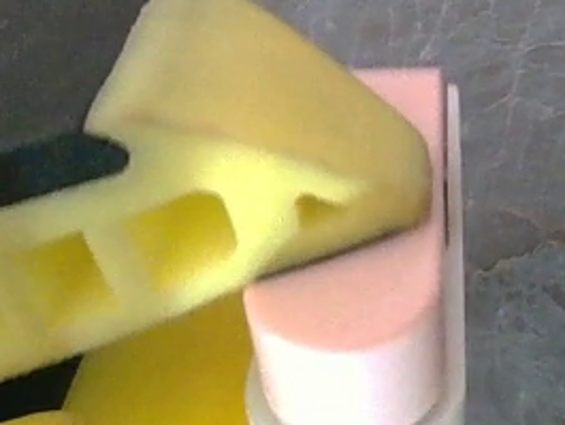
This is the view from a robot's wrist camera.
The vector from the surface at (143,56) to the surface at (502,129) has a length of 0.148 m.
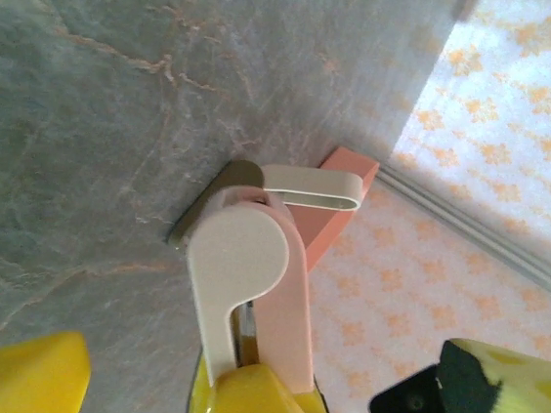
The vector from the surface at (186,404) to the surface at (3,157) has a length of 0.607 m.
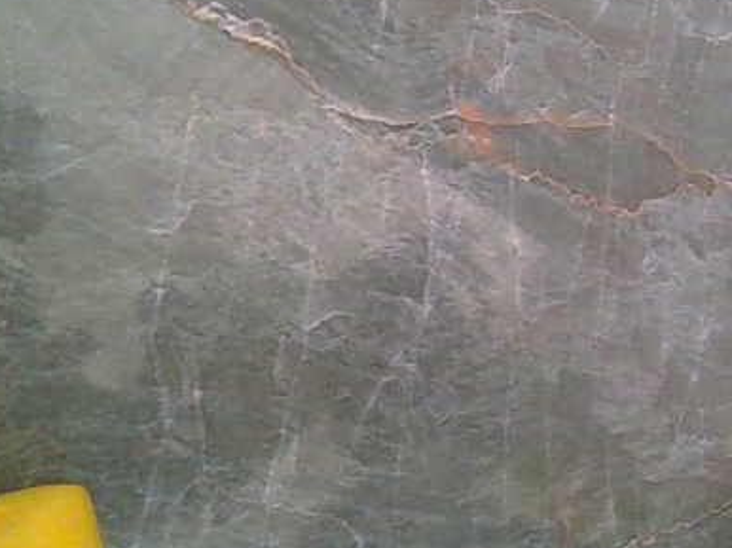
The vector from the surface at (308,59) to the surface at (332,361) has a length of 0.046 m.
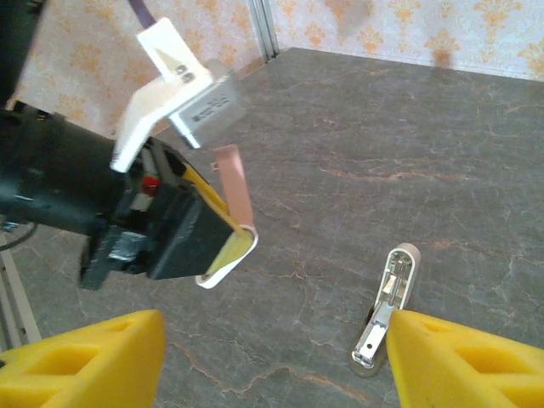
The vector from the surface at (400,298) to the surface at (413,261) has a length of 0.037 m.
